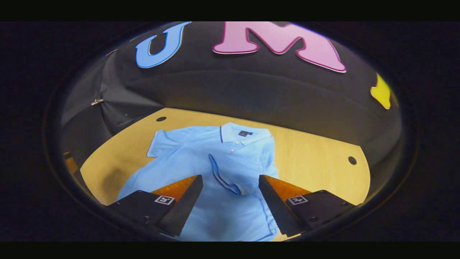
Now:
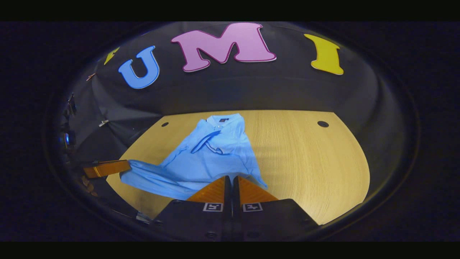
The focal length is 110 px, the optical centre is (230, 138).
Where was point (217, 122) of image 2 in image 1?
[235, 134]
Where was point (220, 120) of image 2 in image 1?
[240, 132]
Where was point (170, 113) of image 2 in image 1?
[173, 106]
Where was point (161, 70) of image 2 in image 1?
[182, 47]
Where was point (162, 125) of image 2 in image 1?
[158, 119]
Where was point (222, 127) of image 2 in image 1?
[240, 145]
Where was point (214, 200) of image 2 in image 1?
on the gripper
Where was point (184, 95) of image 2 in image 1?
[197, 85]
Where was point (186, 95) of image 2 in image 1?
[200, 87]
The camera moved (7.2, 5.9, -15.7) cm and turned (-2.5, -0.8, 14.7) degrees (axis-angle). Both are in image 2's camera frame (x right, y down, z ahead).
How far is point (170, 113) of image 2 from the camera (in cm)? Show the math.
In image 1: (173, 106)
Lens distortion: too large to triangulate
Depth by eye ≈ 69.4 cm
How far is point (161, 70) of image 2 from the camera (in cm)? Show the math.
In image 1: (182, 47)
Lens distortion: too large to triangulate
Depth by eye ≈ 34.3 cm
